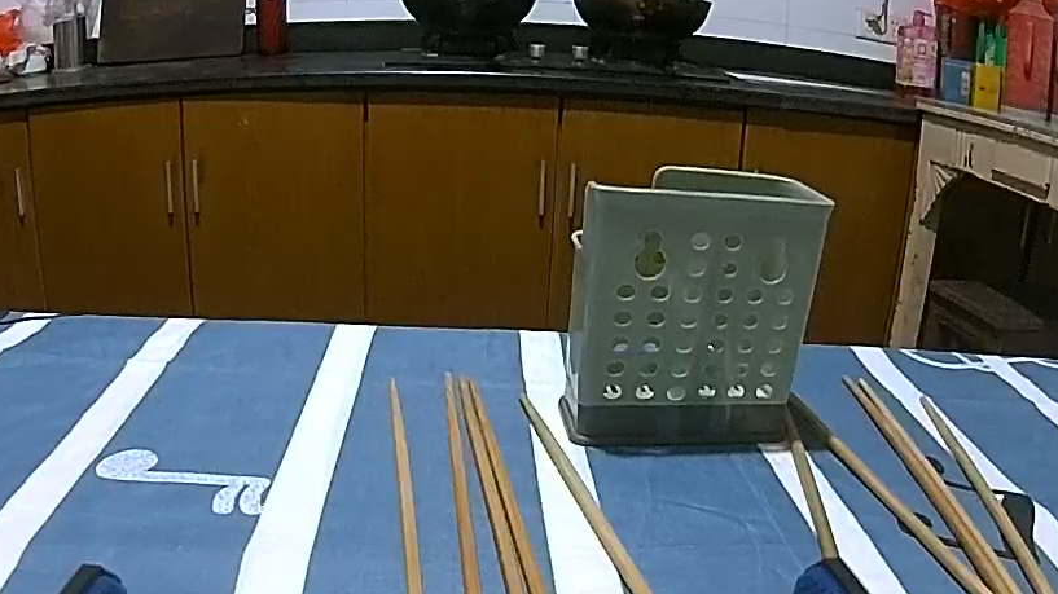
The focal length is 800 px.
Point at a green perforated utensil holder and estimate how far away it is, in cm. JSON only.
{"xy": [696, 271], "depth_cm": 38.9}
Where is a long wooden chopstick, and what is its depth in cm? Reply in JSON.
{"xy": [1012, 539], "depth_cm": 32.8}
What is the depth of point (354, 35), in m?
1.932
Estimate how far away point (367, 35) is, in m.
1.933
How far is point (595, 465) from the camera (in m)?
0.408
